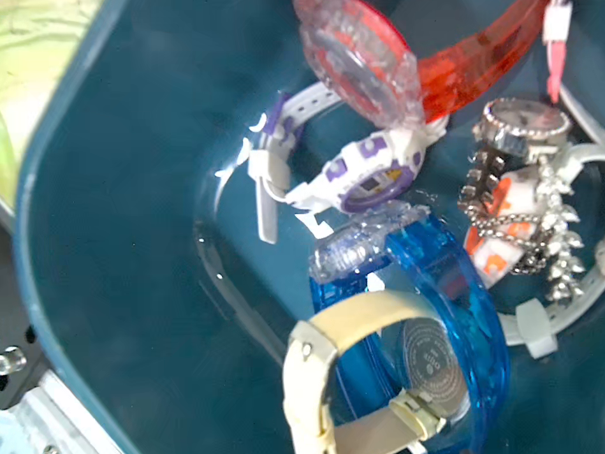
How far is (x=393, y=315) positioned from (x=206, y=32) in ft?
0.297

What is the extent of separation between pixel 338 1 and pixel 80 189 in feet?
0.296

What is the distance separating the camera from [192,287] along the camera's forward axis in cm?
17.9

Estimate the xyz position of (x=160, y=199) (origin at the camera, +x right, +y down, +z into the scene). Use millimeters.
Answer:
(-48, -9, 169)

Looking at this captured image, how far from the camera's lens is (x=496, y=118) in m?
0.113

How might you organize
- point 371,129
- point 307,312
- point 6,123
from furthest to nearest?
1. point 6,123
2. point 307,312
3. point 371,129

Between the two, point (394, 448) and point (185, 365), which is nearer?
point (394, 448)

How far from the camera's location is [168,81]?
13.7cm

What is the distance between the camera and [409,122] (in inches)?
4.65

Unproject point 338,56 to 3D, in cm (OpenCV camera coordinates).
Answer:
(1.0, -4.0, 11.0)

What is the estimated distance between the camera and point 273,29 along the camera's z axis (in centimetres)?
14.6

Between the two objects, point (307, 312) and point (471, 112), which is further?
point (307, 312)

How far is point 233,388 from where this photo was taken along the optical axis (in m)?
0.163

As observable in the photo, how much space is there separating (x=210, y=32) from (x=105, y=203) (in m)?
0.060

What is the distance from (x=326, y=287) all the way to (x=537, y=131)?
77 millimetres

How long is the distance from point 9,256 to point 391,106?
0.205 meters

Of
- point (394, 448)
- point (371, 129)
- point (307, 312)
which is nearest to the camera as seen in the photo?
point (394, 448)

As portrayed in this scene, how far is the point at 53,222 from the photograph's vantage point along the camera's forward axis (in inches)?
5.50

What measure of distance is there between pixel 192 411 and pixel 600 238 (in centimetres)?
14.2

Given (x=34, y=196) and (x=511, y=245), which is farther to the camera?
(x=34, y=196)

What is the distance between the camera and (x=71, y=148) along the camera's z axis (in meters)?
0.133

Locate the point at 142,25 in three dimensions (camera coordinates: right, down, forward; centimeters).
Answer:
(-3.7, -4.6, 11.7)

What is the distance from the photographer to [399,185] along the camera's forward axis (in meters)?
0.135
